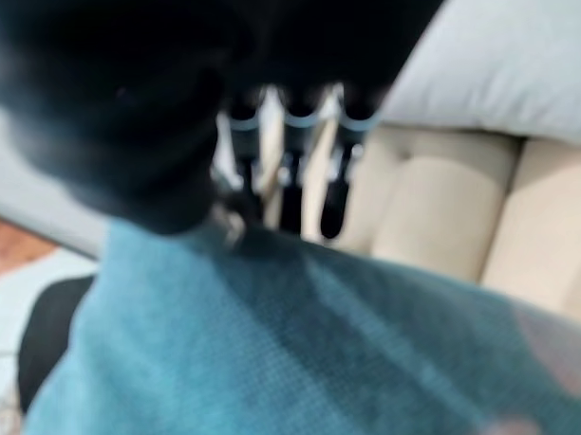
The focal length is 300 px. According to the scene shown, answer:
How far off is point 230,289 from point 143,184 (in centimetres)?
3.8

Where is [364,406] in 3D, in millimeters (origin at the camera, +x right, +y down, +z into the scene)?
(18, 45, 71)

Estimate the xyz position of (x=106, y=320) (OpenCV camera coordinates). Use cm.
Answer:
(-5.5, 3.1, 8.7)

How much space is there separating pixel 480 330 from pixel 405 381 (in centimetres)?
2.8

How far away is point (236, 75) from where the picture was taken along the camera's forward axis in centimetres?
6.5

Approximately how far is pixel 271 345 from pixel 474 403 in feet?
0.172

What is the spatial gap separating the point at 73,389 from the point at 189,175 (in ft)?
0.261

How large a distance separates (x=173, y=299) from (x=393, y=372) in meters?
0.062

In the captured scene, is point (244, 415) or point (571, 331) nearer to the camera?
point (244, 415)

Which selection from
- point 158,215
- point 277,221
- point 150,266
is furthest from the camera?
point 277,221

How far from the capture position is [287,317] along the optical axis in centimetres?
7.9

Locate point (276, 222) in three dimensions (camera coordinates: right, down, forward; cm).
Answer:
(-0.6, 0.2, 13.3)

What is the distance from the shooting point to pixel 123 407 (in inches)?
3.10

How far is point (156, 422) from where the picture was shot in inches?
2.99

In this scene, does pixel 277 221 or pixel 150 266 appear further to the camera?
pixel 277 221

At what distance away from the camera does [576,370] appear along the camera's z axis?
85 millimetres

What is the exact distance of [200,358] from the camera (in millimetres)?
77

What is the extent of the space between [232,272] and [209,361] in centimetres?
2.4

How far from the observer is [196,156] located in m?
0.062

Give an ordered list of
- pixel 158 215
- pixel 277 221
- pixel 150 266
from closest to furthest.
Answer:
pixel 158 215
pixel 150 266
pixel 277 221

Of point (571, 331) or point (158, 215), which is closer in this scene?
point (158, 215)

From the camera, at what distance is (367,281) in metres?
0.084

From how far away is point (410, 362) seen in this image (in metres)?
0.076
